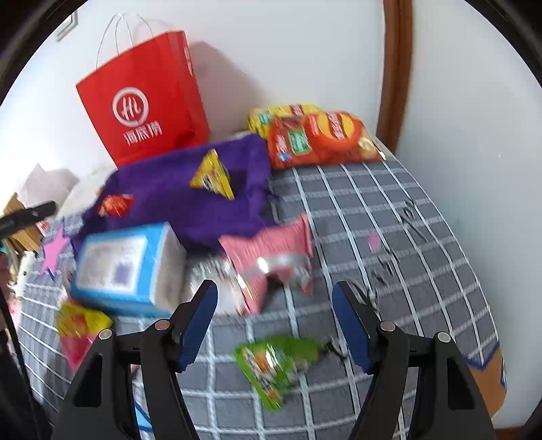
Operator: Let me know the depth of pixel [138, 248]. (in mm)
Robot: 186 millimeters
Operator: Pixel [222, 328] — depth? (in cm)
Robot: 19.1 centimeters
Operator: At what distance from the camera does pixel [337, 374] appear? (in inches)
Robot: 5.9 inches
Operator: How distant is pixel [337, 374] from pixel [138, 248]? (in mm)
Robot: 233 millimeters
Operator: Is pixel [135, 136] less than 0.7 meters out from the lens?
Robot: yes
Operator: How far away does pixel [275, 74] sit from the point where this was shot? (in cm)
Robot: 38.0 centimeters
